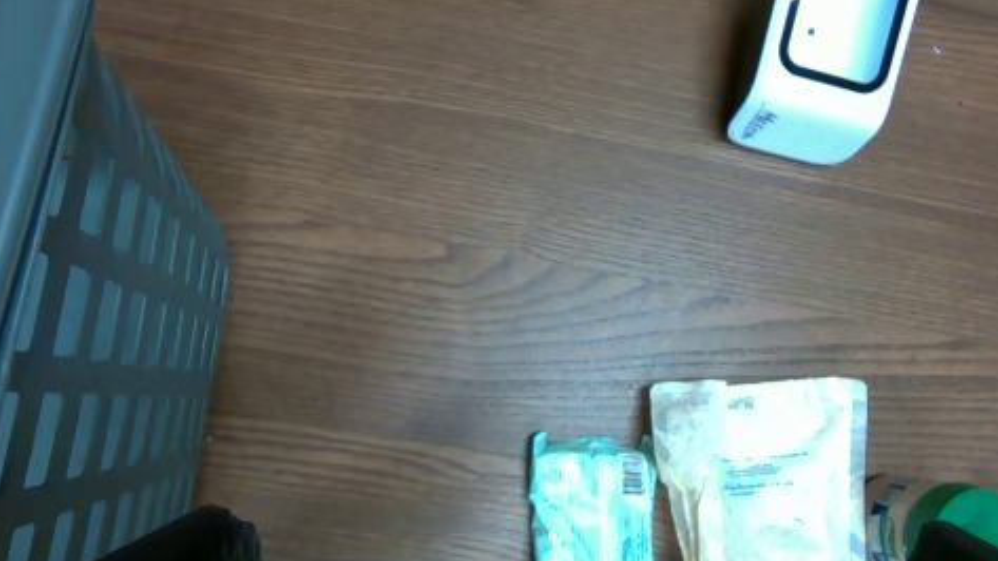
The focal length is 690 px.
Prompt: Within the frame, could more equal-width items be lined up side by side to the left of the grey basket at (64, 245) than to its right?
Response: No.

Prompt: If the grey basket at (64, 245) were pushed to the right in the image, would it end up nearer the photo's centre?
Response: Yes.

